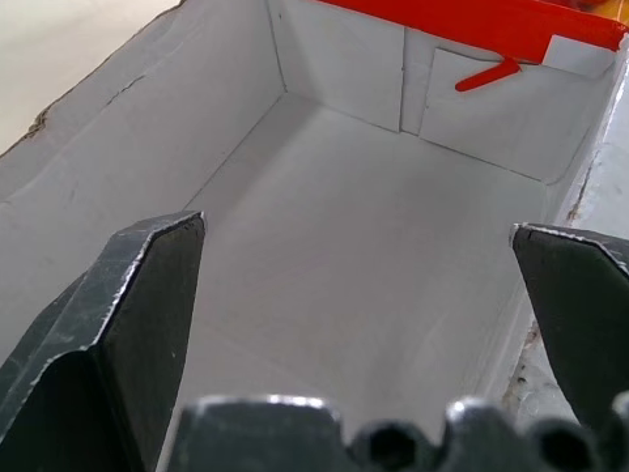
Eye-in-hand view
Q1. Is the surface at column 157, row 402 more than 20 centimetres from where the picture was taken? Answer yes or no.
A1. No.

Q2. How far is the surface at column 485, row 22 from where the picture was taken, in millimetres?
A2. 198

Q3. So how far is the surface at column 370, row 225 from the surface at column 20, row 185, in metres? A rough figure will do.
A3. 0.15

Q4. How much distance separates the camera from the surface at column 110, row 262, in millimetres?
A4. 70

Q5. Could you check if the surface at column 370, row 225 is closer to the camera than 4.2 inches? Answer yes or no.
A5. No.

